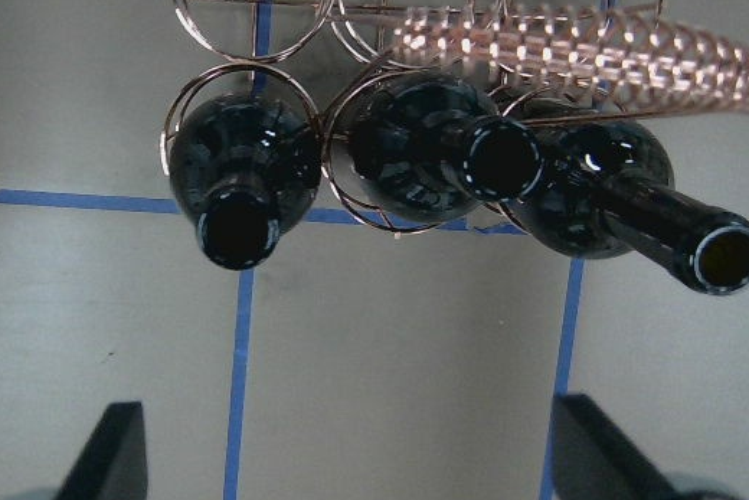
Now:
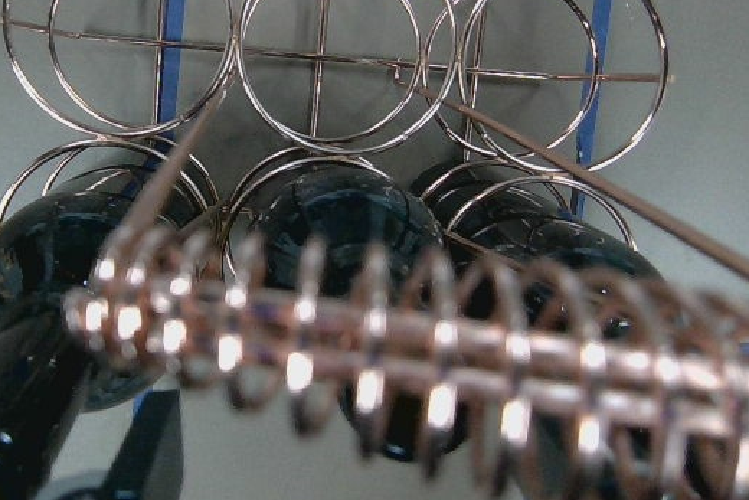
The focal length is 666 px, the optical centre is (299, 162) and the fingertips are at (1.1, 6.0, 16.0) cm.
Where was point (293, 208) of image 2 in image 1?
[387, 101]
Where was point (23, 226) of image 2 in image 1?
[199, 120]
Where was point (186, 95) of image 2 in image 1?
[277, 42]
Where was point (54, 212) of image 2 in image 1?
[217, 108]
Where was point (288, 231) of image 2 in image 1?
[386, 117]
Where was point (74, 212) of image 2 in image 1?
[232, 105]
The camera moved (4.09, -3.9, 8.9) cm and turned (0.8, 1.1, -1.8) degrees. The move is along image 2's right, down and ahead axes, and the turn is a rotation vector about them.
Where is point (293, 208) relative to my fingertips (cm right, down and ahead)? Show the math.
Match in image 1: (387, 101)
Lens distortion: small
Without the rotation = (387, 101) rotated by (-0.8, -1.1, 1.8) degrees = (376, 113)
Parallax in y = 113 − 208 = -95 px
Pixels from centre = 113 − 162 = -49 px
Depth = (focal length × move down − pixels from centre × move ahead) ÷ parallax = (666 × (-3.9) − (-49) × 8.9) ÷ (-95) = (-2597.4 − (-436.1)) ÷ (-95) = -2161.3 ÷ (-95) = 22.8 cm
Right of the camera = (x − centre x) × depth ÷ focal length = (293 − 299) × 22.8 ÷ 666 = -0.2 cm
Down from the camera = (y − centre y) × depth ÷ focal length = (208 − 162) × 22.8 ÷ 666 = 1.6 cm
Offset = (right, down, depth) − fingertips = (-0.2, 1.6, 22.8) − (1.1, 6.0, 16.0) = (-1.3, -4.4, 6.8) cm
Between the fingers? no
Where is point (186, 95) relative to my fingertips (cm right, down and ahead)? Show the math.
Match in image 1: (277, 42)
Lens distortion: small
Without the rotation = (277, 42) rotated by (-0.8, -1.1, 1.8) degrees = (268, 51)
Parallax in x = 268 − 186 = 82 px
Pixels from centre = 268 − 299 = -31 px
Depth = (focal length × move right − pixels from centre × move ahead) ÷ parallax = (666 × 4.09 − (-31) × 8.9) ÷ 82 = (2723.94 − (-275.9)) ÷ 82 = 2999.84 ÷ 82 = 36.6 cm
Right of the camera = (x − centre x) × depth ÷ focal length = (186 − 299) × 36.6 ÷ 666 = -6.2 cm
Down from the camera = (y − centre y) × depth ÷ focal length = (95 − 162) × 36.6 ÷ 666 = -3.7 cm
Offset = (right, down, depth) − fingertips = (-6.2, -3.7, 36.6) − (1.1, 6.0, 16.0) = (-7.3, -9.7, 20.6) cm
Between the fingers? no
